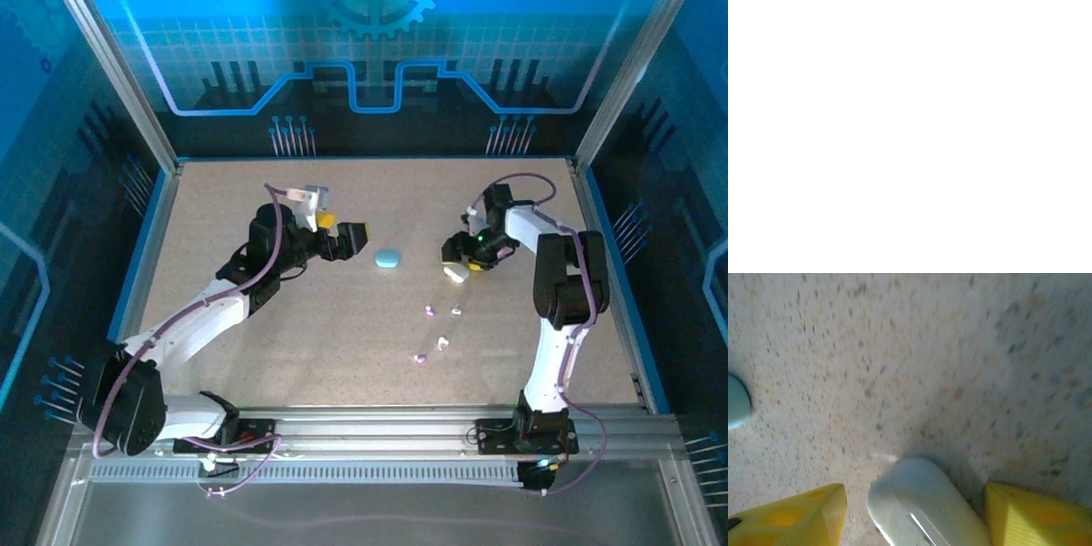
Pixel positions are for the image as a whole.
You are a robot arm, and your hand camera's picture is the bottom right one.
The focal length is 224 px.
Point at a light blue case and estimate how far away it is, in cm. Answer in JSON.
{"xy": [736, 401], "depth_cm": 14.6}
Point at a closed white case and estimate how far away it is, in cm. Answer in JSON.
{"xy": [921, 506], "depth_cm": 9.4}
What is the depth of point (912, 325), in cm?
8.6
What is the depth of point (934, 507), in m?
0.093
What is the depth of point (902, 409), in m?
0.100
